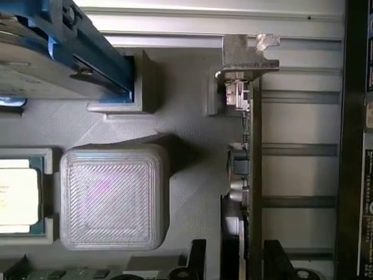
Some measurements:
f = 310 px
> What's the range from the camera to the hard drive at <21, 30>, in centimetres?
8.8 centimetres
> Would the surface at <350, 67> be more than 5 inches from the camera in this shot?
Yes
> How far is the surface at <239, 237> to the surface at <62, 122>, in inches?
5.9 inches
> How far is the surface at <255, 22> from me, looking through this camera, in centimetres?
22.6 centimetres
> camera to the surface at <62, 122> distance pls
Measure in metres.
0.229 metres
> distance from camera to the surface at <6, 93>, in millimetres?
200 millimetres
